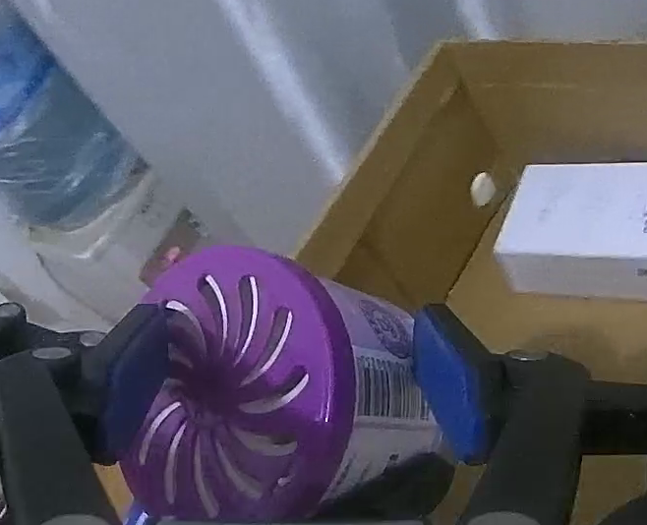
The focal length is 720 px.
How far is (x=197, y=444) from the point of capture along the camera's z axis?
0.140 metres

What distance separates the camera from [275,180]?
2.495 feet

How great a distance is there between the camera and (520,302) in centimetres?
39.1

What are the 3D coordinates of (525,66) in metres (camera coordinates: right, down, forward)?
(0.107, -0.100, 0.362)

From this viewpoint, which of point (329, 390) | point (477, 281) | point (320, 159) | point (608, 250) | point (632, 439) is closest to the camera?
point (632, 439)

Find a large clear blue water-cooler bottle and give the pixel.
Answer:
[11,122]

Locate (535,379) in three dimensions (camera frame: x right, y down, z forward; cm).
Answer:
(2.8, 1.6, 9.4)

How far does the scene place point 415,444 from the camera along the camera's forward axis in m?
0.148

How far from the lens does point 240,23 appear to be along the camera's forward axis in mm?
586

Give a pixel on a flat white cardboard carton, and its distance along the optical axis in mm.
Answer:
(602, 242), 339 mm

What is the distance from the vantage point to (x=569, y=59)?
33.8 cm

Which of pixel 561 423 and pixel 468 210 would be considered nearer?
pixel 561 423

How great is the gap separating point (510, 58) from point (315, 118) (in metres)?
0.282

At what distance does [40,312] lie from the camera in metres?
1.393

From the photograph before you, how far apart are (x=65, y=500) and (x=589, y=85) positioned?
339 mm

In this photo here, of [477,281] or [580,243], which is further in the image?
[477,281]

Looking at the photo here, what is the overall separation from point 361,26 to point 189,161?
0.383 metres

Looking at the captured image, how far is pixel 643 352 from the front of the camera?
0.333m

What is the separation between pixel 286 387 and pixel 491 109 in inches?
12.11
